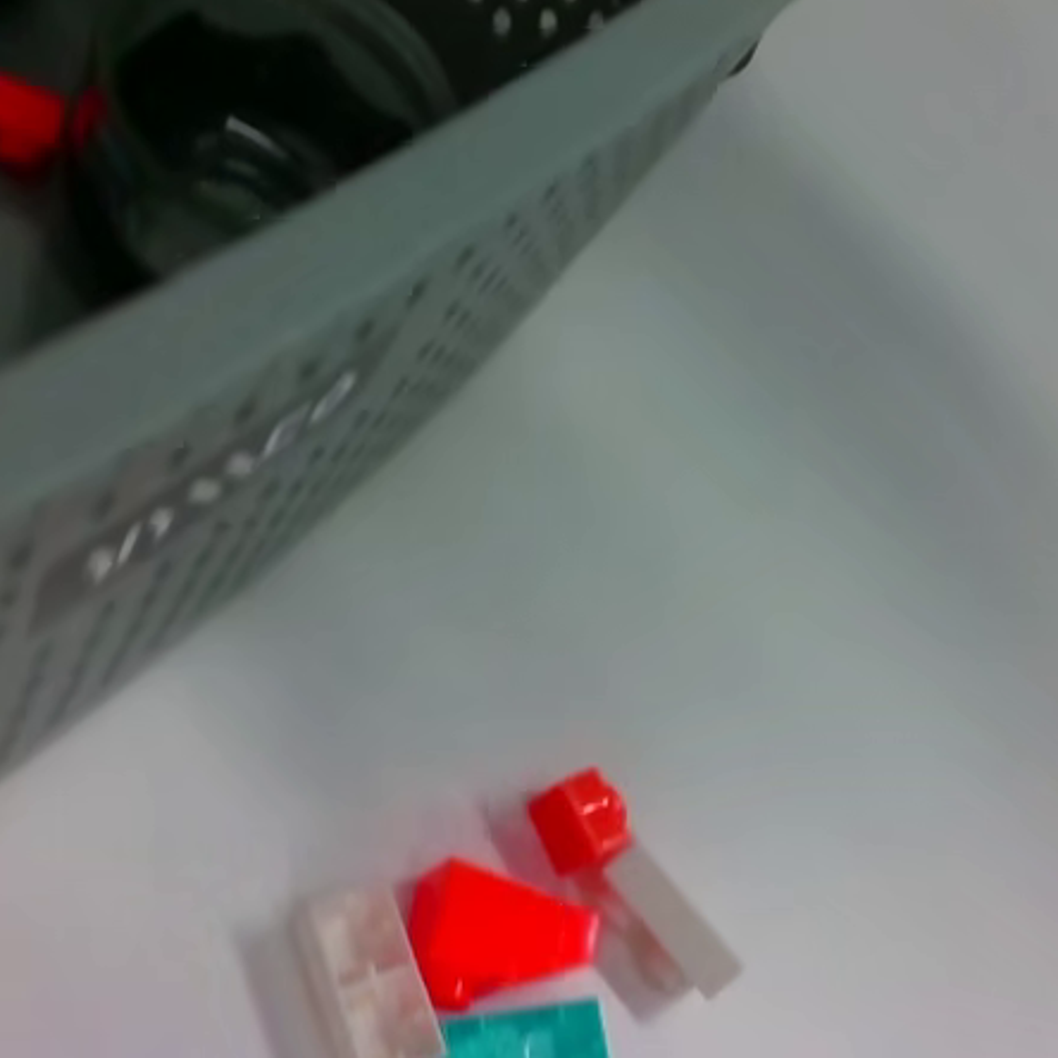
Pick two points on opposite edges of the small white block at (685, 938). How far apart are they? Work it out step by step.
Physical span ≈ 3.1 cm
Endpoints: (617, 856), (726, 986)
Span in pixels = sqrt((726 - 617)^2 + (986 - 856)^2) = 170 px
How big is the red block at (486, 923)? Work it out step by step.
Physical span ≈ 2.8 cm
Endpoints: (415, 949), (554, 899)
Span in pixels = sqrt((554 - 415)^2 + (949 - 899)^2) = 148 px
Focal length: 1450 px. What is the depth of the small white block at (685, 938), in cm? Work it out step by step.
Distance from the camera = focal length * physical span / span in pixels = 1450 * 3.1 / 170 = 26.4 cm
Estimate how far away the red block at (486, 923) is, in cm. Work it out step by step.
Distance from the camera = focal length * physical span / span in pixels = 1450 * 2.8 / 148 = 27.4 cm
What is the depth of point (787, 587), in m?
0.342
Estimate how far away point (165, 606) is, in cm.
21.9
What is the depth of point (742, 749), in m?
0.316
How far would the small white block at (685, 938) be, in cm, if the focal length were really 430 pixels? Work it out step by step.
Distance from the camera = focal length * physical span / span in pixels = 430 * 3.1 / 170 = 7.8 cm
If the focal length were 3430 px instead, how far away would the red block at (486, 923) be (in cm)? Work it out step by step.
Distance from the camera = focal length * physical span / span in pixels = 3430 * 2.8 / 148 = 64.9 cm
